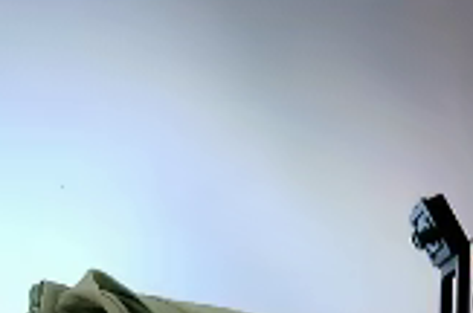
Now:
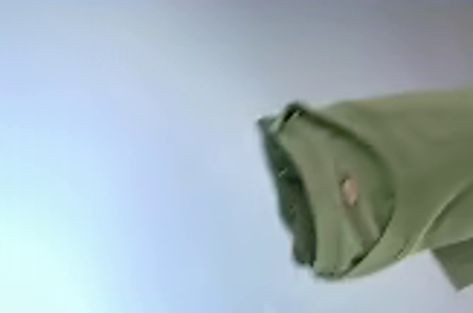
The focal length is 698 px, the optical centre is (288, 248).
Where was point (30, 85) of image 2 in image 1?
[59, 164]
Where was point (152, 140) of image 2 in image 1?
[170, 212]
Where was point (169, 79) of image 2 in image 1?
[187, 155]
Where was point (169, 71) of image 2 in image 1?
[187, 147]
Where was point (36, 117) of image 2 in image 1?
[64, 192]
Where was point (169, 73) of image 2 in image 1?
[187, 150]
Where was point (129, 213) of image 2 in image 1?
[147, 279]
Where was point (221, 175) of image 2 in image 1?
[234, 243]
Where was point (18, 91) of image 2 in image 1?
[49, 169]
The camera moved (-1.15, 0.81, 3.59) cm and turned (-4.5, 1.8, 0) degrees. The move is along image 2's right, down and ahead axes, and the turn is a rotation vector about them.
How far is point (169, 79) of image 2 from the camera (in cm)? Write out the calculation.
Match in image 1: (187, 155)
Lens distortion: small
Corrected for the turn = (187, 155) rotated by (4.5, -1.8, 0) degrees = (163, 98)
Parallax in y = 98 - 79 = 19 px
Pixels from centre = 98 - 248 = -150 px
Depth = (focal length · move down - pixels from centre · move ahead) / parallax = (698 · 0.81 - (-150) · 3.59) / 19 = (565.38 - (-538.5)) / 19 = 1103.88 / 19 = 58.1 cm
